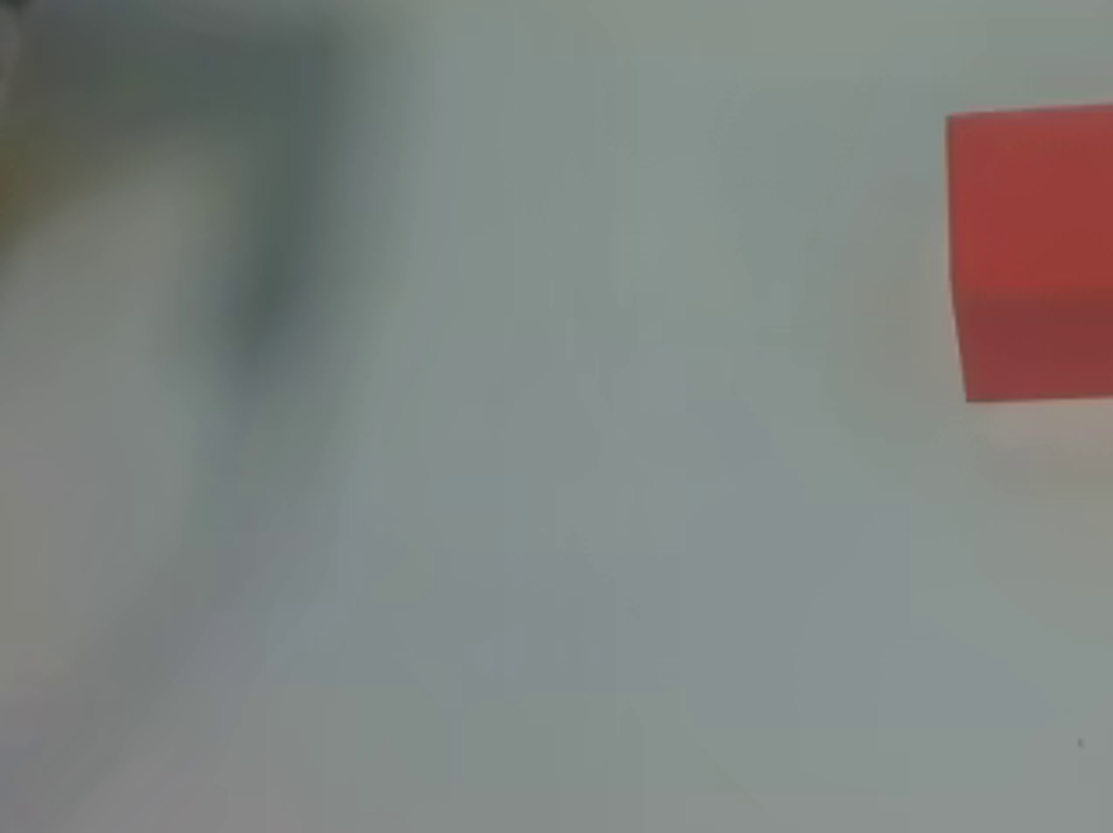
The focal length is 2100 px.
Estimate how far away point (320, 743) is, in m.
0.340
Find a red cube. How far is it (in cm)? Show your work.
Position in the image: (1062, 246)
Edges: (1061, 108), (1072, 395)
Apparent size = √((1072 - 1061)² + (395 - 108)²) = 287 px
True size ≈ 4.9 cm
Depth = focal length × true size / apparent size = 2100 × 4.9 / 287 = 35.9 cm
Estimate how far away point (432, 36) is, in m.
0.437
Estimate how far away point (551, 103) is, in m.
0.421
